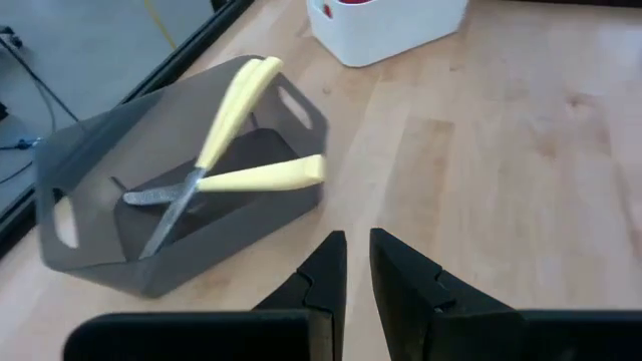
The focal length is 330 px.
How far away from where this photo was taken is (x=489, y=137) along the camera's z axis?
31.8cm

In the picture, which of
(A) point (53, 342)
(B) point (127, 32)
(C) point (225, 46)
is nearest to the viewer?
(A) point (53, 342)

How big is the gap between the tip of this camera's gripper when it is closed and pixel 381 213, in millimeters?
172

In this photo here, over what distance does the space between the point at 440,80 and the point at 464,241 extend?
0.206 m

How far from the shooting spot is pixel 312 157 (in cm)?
20.9

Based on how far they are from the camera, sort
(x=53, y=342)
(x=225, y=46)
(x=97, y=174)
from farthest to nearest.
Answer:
(x=225, y=46) → (x=97, y=174) → (x=53, y=342)

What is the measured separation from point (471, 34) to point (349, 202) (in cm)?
31.1

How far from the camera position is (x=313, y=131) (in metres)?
0.250

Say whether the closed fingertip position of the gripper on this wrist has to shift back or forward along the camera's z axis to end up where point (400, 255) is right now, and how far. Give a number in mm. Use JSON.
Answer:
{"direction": "back", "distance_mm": 27}

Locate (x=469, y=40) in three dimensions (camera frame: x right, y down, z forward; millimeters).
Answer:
(190, -187, 420)

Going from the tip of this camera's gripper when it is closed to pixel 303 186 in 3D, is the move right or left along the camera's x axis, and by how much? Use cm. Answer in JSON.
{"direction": "left", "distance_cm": 2.3}

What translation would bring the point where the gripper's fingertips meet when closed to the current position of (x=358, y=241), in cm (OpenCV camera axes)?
(1.8, 2.7, 15.3)

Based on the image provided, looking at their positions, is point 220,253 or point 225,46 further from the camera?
point 225,46

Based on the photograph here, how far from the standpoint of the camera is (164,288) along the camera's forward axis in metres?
0.239

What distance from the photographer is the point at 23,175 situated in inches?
61.13

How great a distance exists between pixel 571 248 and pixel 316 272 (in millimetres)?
256

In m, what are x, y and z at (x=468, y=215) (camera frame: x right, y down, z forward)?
(0.121, 0.026, 0.269)

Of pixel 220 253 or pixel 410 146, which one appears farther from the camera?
pixel 410 146

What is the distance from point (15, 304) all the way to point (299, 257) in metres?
0.228

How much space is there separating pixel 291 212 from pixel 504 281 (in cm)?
16.8

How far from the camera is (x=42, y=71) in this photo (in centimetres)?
213.6

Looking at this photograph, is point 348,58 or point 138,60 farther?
point 138,60

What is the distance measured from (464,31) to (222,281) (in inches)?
16.90

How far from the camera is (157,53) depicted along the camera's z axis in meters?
2.156

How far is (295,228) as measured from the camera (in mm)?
276

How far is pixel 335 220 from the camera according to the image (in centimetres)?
27.7

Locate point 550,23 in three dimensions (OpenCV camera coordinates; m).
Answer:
(0.302, -0.214, 0.429)
